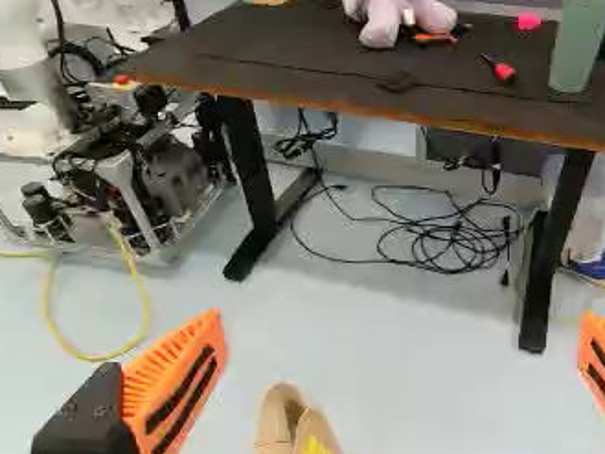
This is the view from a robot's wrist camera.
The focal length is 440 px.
Q: What's the 3D distance the point at (223, 225) to the point at (359, 120)?
A: 0.60 m
Q: At what distance from the camera does the point at (223, 225) appear?
A: 1.61 m
Q: Which object has the greater depth, the point at (144, 263) or the point at (98, 142)?
A: The point at (144, 263)
